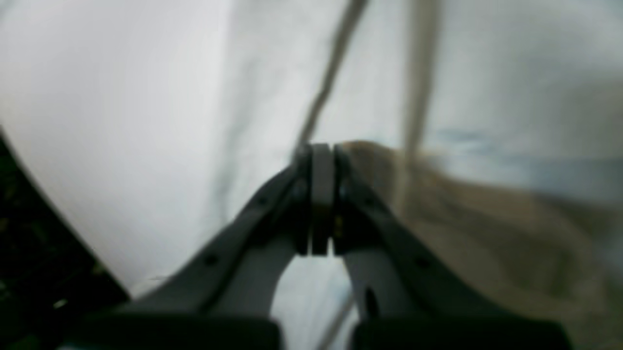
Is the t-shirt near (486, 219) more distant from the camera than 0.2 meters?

No.

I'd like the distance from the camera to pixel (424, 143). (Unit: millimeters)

Estimated at 109 millimeters.

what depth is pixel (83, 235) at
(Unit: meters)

Roughly 0.366 meters.

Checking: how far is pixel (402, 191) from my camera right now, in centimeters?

I'd estimate 12.2 centimeters.

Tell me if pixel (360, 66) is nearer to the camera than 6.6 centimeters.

No.

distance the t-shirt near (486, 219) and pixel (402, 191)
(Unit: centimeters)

Close to 3.6 centimeters.

